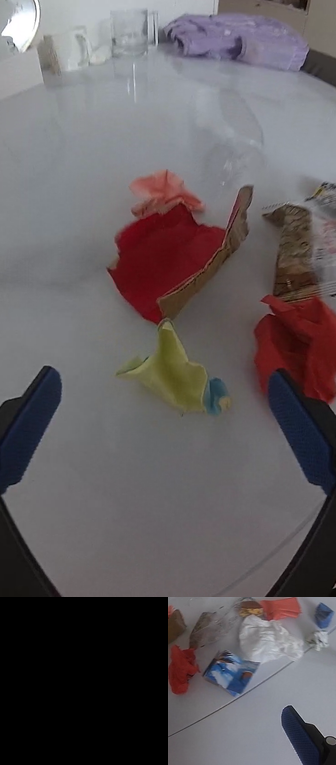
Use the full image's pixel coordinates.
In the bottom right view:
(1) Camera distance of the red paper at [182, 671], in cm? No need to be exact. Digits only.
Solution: 22
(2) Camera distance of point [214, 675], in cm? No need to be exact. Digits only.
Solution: 21
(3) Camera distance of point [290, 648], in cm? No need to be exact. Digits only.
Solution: 24
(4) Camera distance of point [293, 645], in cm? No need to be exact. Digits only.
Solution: 24
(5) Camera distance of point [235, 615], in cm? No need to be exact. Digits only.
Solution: 29
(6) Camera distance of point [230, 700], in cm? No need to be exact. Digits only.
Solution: 23
